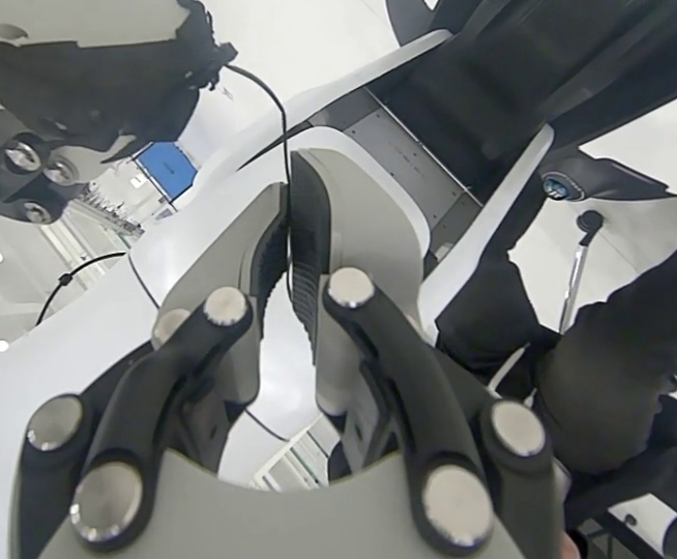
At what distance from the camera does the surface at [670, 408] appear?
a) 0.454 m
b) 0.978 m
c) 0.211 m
b
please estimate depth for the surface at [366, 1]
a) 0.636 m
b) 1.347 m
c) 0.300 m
b
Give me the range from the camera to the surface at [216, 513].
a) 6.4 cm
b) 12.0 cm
a
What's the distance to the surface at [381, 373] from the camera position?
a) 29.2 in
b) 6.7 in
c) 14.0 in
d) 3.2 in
d
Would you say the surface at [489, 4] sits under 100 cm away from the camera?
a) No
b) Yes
b
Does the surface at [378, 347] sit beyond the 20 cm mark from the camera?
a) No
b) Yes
a
